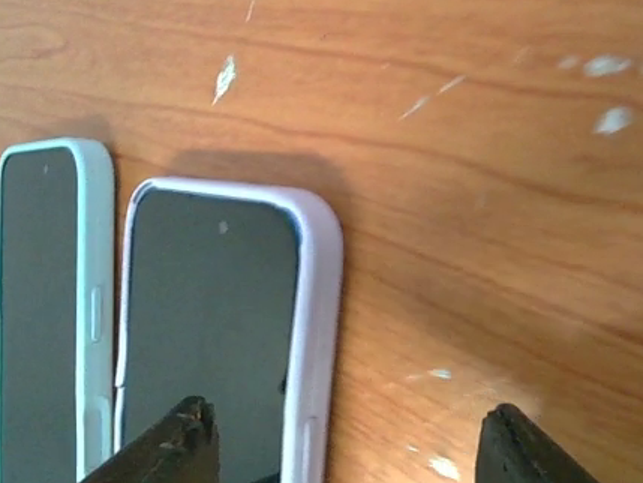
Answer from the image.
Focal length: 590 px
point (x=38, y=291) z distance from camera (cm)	21.0
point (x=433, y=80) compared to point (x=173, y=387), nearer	point (x=433, y=80)
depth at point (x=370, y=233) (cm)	12.4
